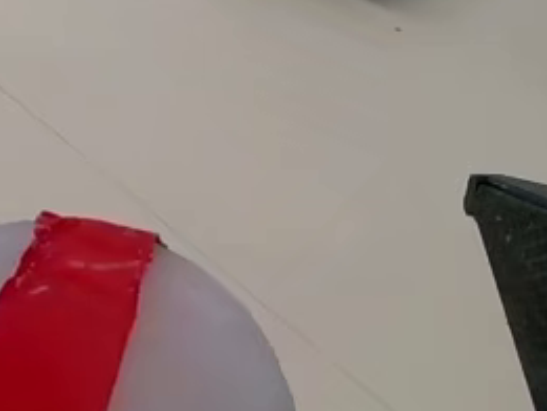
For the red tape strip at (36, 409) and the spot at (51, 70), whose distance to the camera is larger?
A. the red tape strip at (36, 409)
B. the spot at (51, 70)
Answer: B. the spot at (51, 70)
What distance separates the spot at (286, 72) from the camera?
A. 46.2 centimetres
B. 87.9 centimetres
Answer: A. 46.2 centimetres
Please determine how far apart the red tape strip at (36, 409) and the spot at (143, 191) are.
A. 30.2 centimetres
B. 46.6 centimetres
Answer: A. 30.2 centimetres
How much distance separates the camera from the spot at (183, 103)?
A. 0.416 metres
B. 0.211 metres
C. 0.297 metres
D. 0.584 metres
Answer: A. 0.416 metres
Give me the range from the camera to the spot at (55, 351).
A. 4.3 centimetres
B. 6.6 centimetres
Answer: B. 6.6 centimetres
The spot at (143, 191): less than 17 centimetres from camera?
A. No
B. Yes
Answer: A. No
